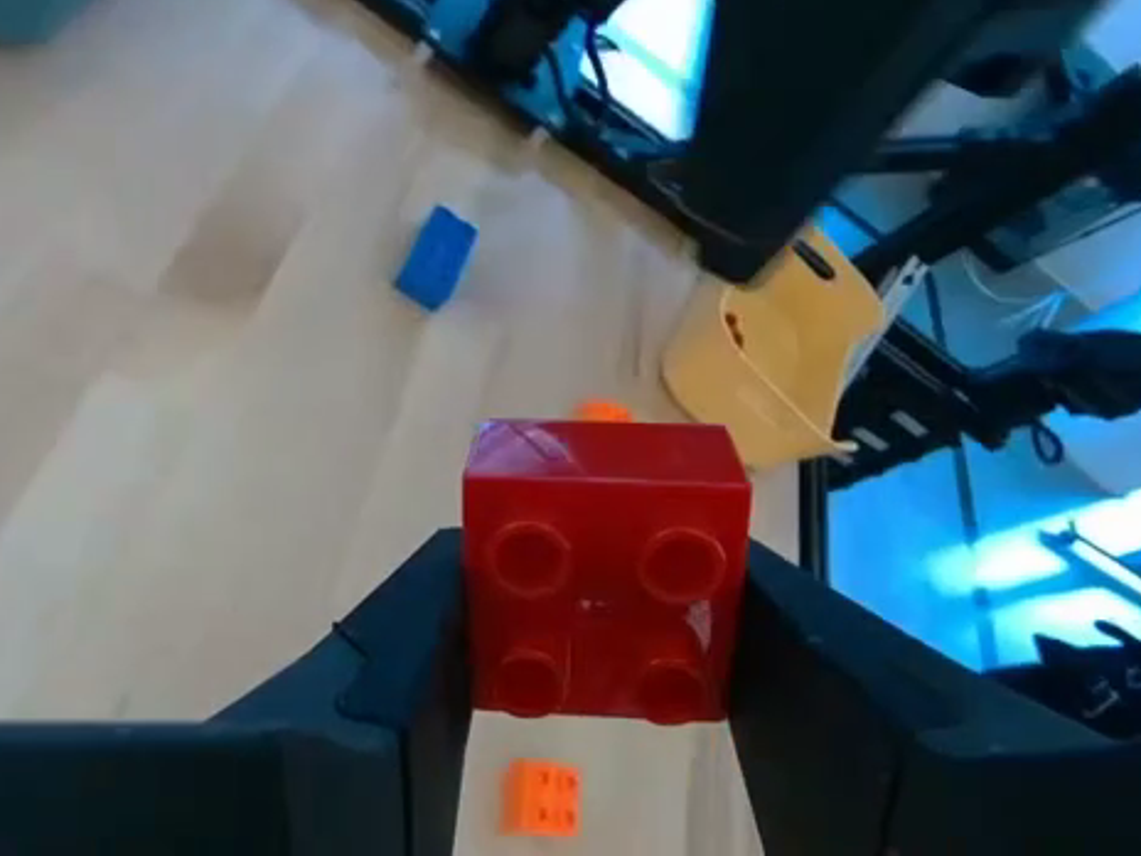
Prompt: Would the red block at (603, 500) take up less of the picture if it were relocated to the blue block at (436, 264)'s position?
Response: yes

Prompt: Rejecting the object shown higher in the frame, which of the orange brick at (539, 780) or the blue block at (436, 264) would be chosen?
Response: the orange brick

Prompt: Using top-left origin pixel coordinates, which of the red block at (603, 500) or the blue block at (436, 264) has the maximum vertical coordinate?
Response: the red block

Prompt: If the two were slid sideways, each keeping its distance from the camera, until they overlapped in the picture, which of the blue block at (436, 264) or the red block at (603, 500) would be partly hidden?
Response: the blue block

